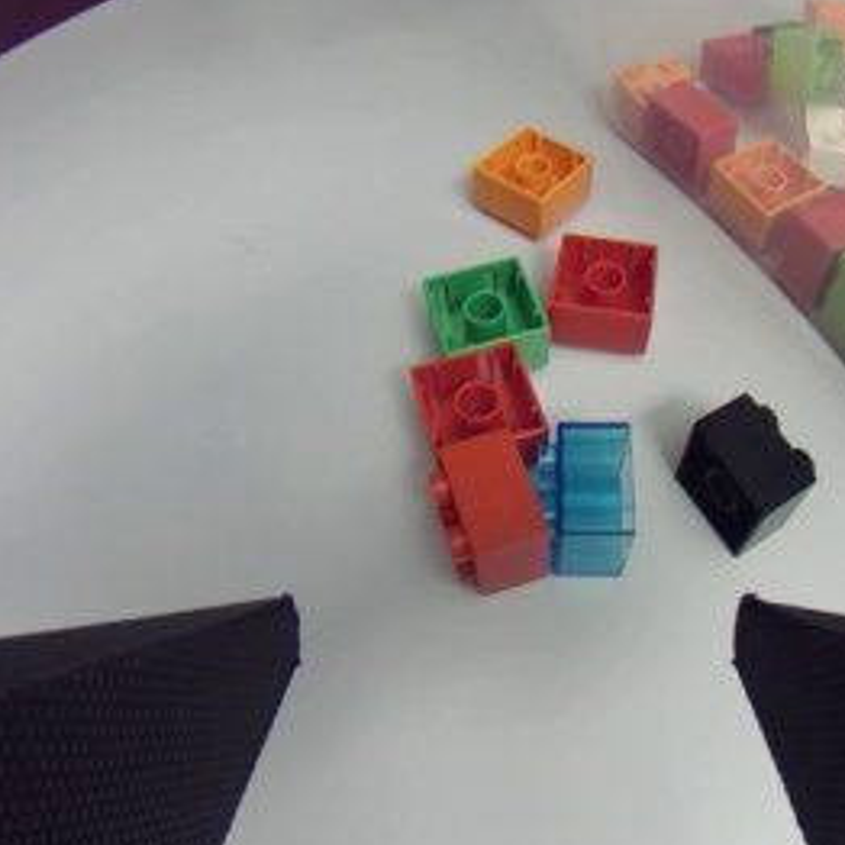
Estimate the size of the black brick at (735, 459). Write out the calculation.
Physical span ≈ 3.5 cm
Edges: (703, 416), (782, 522)
Span in pixels = √((782 - 703)² + (522 - 416)²) = 132 px
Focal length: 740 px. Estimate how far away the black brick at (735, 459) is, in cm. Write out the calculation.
Distance from the camera = focal length · physical span / span in pixels = 740 · 3.5 / 132 = 19.6 cm
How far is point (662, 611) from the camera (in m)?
0.195
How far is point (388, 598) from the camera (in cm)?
19.7
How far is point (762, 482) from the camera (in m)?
0.179
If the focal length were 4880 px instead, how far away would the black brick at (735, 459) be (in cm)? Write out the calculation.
Distance from the camera = focal length · physical span / span in pixels = 4880 · 3.5 / 132 = 129.4 cm
